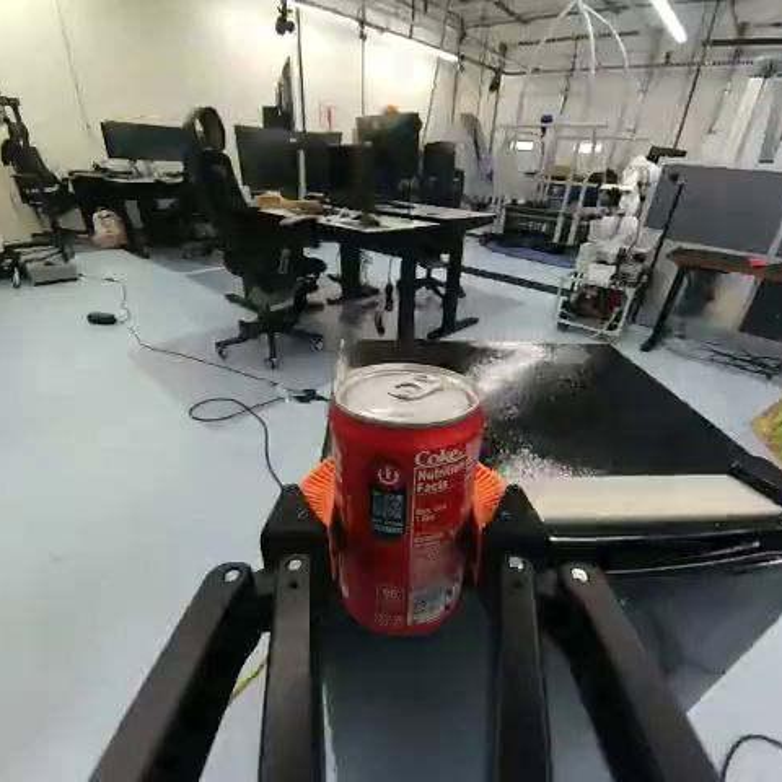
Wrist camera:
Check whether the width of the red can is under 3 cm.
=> No.
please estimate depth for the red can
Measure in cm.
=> Close to 15.9 cm.
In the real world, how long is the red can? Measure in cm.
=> Approximately 11.7 cm.
